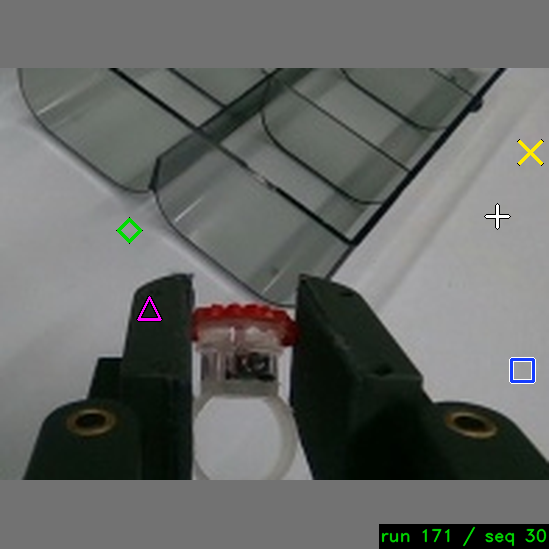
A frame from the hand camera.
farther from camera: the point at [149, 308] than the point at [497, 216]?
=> nope
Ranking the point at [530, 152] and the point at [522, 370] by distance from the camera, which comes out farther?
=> point at [530, 152]
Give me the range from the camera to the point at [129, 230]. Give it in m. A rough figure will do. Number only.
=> 0.19
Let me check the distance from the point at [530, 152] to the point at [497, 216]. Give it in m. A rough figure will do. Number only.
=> 0.05
